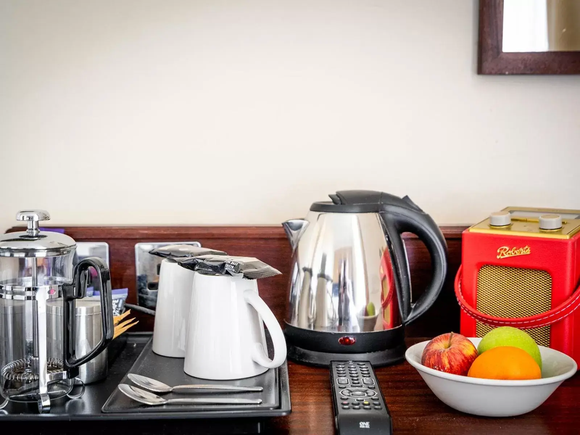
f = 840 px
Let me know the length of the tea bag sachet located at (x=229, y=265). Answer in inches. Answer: approx. 4.3in
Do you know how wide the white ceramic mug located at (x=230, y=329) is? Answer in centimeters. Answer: approx. 11.0cm
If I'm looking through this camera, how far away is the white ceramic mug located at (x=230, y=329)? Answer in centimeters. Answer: approx. 87.3cm
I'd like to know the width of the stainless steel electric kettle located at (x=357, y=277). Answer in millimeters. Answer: approx. 211mm
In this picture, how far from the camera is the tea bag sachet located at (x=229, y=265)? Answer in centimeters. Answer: approx. 86.9cm
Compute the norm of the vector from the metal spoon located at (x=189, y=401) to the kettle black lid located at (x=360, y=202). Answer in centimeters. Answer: approx. 31.0cm
